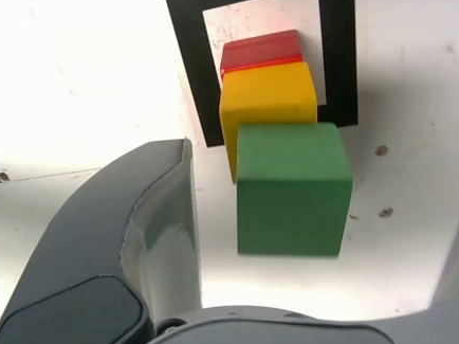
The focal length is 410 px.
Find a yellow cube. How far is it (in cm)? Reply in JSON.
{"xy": [269, 95], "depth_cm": 17.5}
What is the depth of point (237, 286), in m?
0.37
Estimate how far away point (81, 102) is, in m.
0.27
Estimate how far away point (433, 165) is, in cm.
26.9
